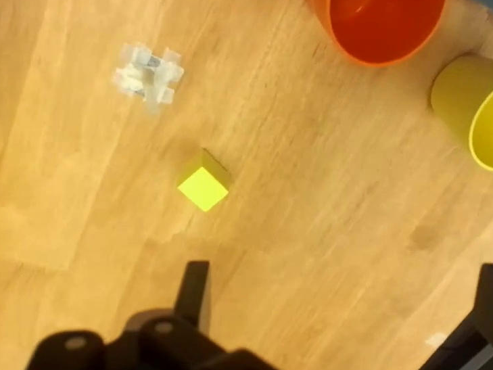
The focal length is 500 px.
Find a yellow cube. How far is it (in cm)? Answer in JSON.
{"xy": [205, 181], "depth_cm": 40.5}
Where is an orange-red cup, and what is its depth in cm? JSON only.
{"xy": [379, 10], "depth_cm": 35.3}
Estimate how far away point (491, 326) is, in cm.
15.0
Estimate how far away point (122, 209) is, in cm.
43.7
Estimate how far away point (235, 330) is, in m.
0.54
